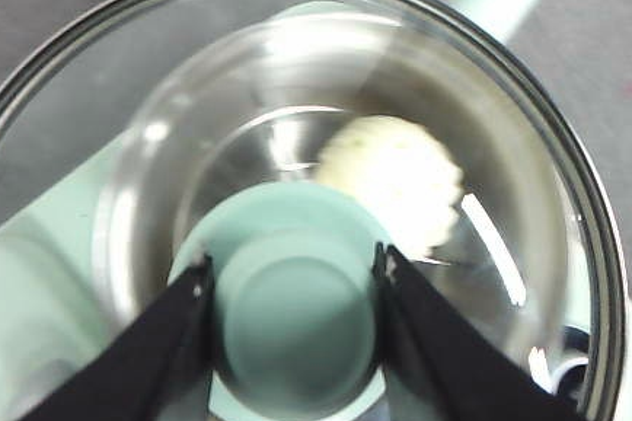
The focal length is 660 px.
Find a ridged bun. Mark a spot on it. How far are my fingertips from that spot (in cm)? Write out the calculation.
Where the fingertips would meet: pixel (301, 273), depth ≈ 12.3 cm
Ridged bun: pixel (396, 181), depth ≈ 17.8 cm
Ahead = object depth - fingertip depth = 17.8 - 12.3 = 5.5 cm
Right of the fingertips ≈ 2.6 cm
Down from the fingertips ≈ -1.2 cm
Total distance = √(ahead² + right² + down²) = √(5.5² + 2.6² + (-1.2)²) = 6.2 cm
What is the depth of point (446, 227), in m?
0.171
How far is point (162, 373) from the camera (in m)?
0.085
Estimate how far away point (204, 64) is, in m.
0.158
